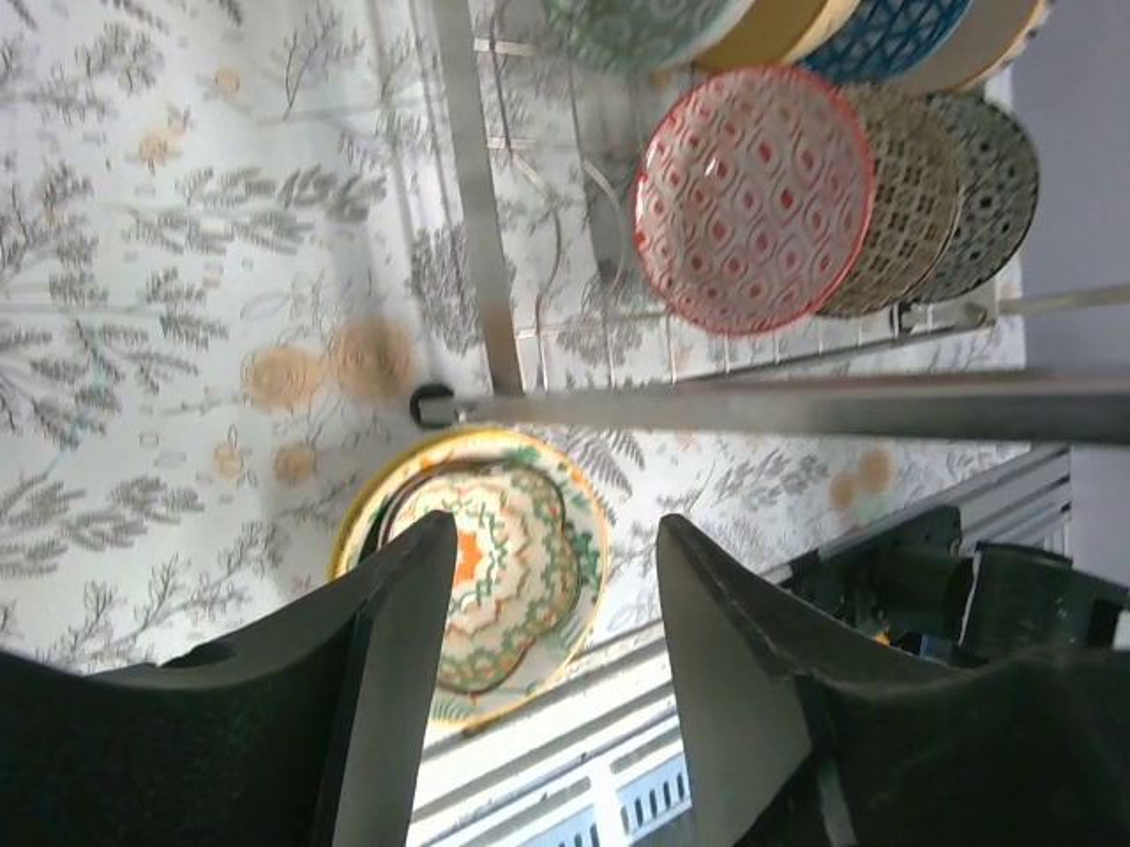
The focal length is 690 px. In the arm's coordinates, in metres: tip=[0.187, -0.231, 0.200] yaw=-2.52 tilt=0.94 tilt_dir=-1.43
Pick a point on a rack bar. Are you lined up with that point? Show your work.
Rack bar: pixel (728, 406)
Where the gripper would land if it went straight down: (327, 446)
Error right in the picture ≈ 0.043 m
Error up in the picture ≈ 0.024 m
Picture right, in the arm's axes = (cos(yaw), sin(yaw)) = (cos(-2.52), sin(-2.52)) = (-0.813, -0.582)
Picture up, in the arm's axes = (-sin(yaw), cos(yaw)) = (0.582, -0.813)
Move = error right * picture right + error up * picture up = 0.043 * (-0.813, -0.582) + 0.024 * (0.582, -0.813) = (-0.021, -0.045) m
New position = tip + move = (0.187, -0.231) + (-0.021, -0.045) = (0.166, -0.276) m
Length of the move = sqrt((-0.021)^2 + (-0.045)^2) = 0.050 m
Lined up (within 0.02 m)? 0.050 >= 0.02, so no
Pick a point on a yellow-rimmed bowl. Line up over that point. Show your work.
Yellow-rimmed bowl: pixel (548, 657)
Where the gripper would land if it went straight down: (327, 446)
Error right in the picture ≈ 0.080 m
Error up in the picture ≈ -0.095 m
Picture right, in the arm's axes = (cos(yaw), sin(yaw)) = (cos(-2.52), sin(-2.52)) = (-0.813, -0.582)
Picture up, in the arm's axes = (-sin(yaw), cos(yaw)) = (0.582, -0.813)
Move = error right * picture right + error up * picture up = 0.080 * (-0.813, -0.582) + (-0.095) * (0.582, -0.813) = (-0.120, 0.031) m
New position = tip + move = (0.187, -0.231) + (-0.120, 0.031) = (0.067, -0.200) m
Length of the move = sqrt((-0.120)^2 + 0.031^2) = 0.124 m
Lined up before moving (within 0.02 m)? 0.124 >= 0.02, so no
